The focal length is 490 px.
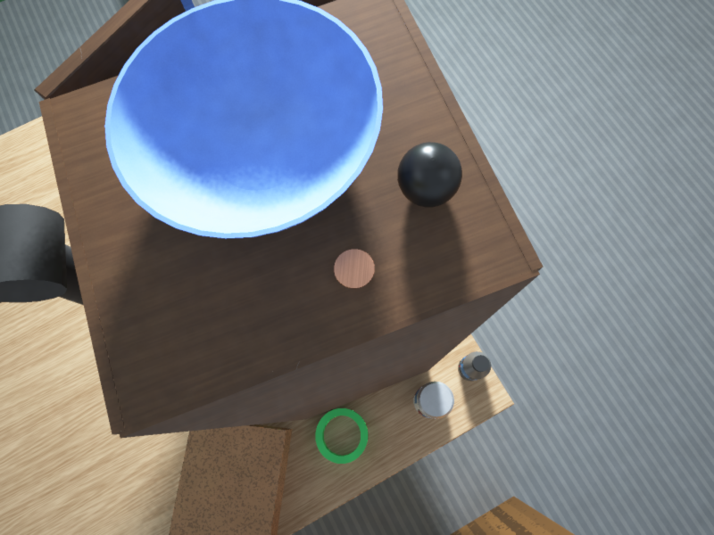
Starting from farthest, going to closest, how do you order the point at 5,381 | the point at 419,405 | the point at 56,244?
1. the point at 5,381
2. the point at 419,405
3. the point at 56,244

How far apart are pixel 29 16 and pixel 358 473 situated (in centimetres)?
257.3

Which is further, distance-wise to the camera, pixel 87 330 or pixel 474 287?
pixel 87 330

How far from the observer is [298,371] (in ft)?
1.00

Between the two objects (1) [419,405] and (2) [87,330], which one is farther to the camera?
(2) [87,330]

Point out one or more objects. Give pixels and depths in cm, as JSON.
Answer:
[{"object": "bowl", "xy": [244, 117], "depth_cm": 34.0}, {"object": "bottle", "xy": [474, 366], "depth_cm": 90.1}, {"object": "coin", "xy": [353, 268], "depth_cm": 30.8}]

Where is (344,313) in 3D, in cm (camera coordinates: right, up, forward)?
(-0.8, -2.8, 30.2)

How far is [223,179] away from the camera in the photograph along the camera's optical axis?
327 millimetres

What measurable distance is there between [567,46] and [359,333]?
225.1cm

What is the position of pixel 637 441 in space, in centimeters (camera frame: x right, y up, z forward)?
(94.6, -58.8, 164.9)

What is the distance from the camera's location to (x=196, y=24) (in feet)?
1.05

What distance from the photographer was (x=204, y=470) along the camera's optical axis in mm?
919

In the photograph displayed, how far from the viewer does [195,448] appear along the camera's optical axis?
36.64 inches

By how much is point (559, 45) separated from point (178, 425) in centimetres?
229.5

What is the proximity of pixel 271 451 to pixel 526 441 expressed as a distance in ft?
3.52

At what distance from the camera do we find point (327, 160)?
0.32 m

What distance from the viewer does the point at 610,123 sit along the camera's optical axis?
1.99 metres

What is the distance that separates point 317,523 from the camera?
1624 millimetres
